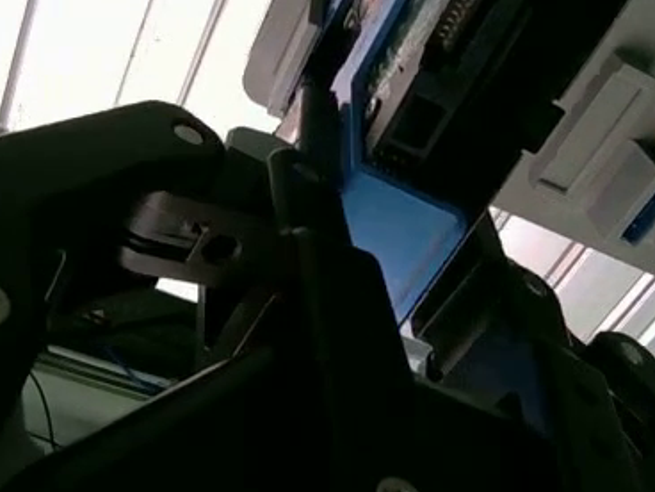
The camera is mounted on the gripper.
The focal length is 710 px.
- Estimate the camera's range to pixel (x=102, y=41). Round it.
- ~10 inches.
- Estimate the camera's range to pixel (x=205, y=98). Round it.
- ~11 inches.
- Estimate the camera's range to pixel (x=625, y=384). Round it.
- ~4 inches.
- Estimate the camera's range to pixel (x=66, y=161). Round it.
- ~4 inches.
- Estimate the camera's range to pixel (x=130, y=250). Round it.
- ~4 inches.
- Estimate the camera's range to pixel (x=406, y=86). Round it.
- ~4 inches.
